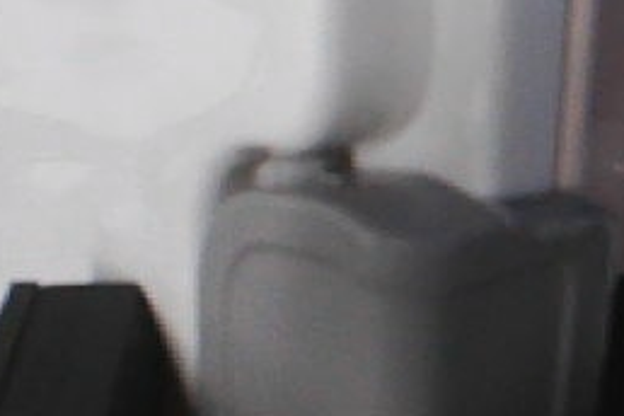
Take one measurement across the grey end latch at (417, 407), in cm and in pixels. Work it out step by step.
Real span ≈ 3.1 cm
Opposite edges: (204, 407), (588, 407)
Apparent span = 588 - 204 = 384 px
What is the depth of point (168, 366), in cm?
10.7
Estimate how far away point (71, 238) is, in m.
0.122
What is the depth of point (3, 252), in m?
0.139
